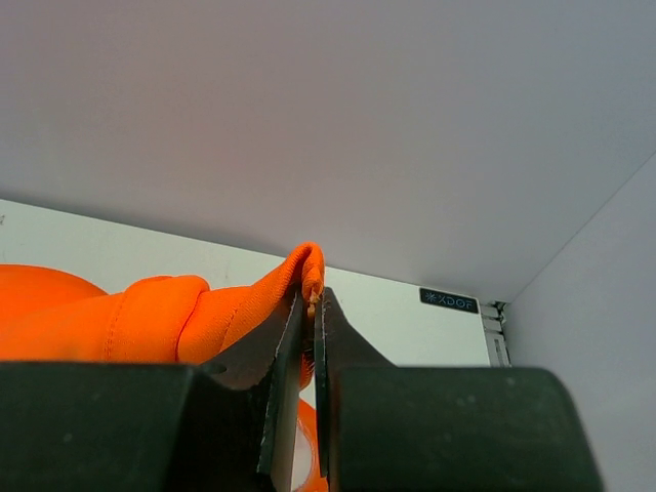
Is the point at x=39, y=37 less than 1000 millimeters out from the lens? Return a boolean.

True

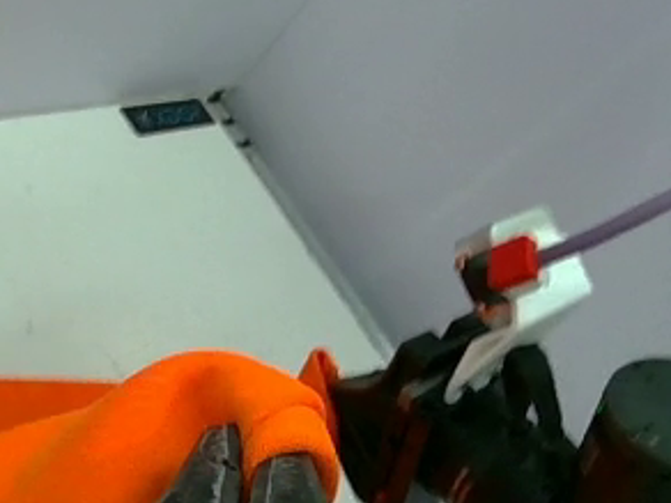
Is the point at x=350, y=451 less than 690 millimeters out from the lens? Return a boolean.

True

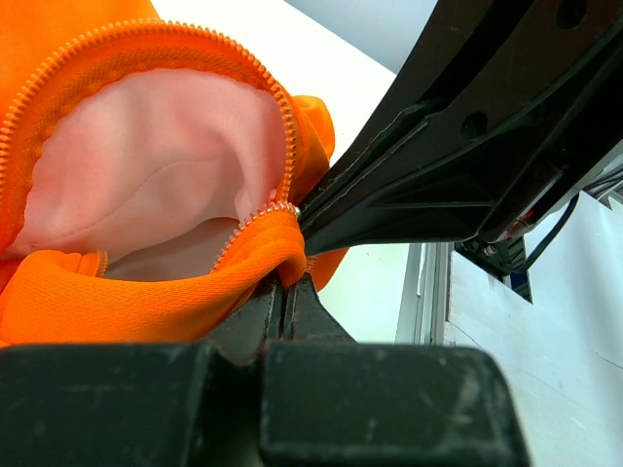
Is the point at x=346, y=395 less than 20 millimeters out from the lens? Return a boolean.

False

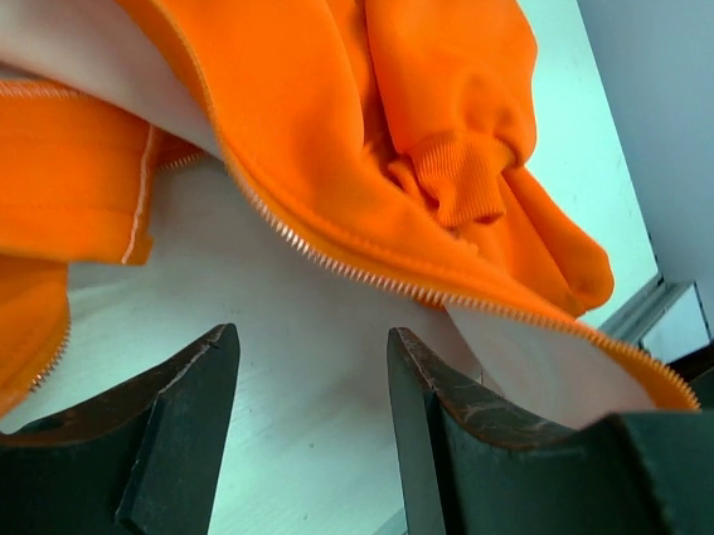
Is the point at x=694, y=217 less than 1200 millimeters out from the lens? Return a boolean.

True

